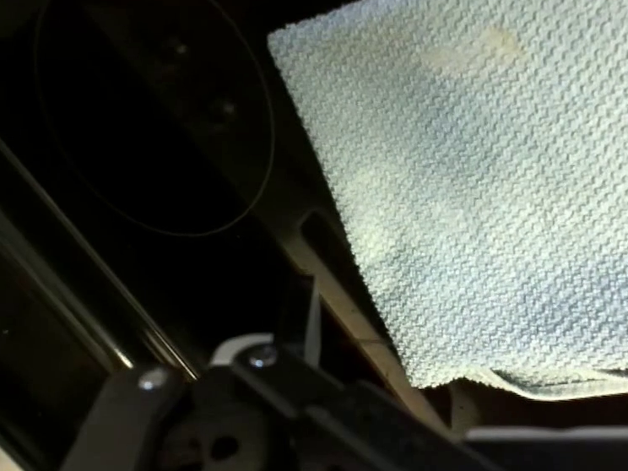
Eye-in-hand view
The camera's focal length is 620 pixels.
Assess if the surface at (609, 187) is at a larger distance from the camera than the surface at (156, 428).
yes
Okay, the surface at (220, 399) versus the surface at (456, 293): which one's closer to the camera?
the surface at (220, 399)
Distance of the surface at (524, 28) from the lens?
approx. 23.1 centimeters
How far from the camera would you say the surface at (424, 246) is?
approx. 28.8 centimeters
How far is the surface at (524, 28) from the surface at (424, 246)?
approx. 10.5 centimeters
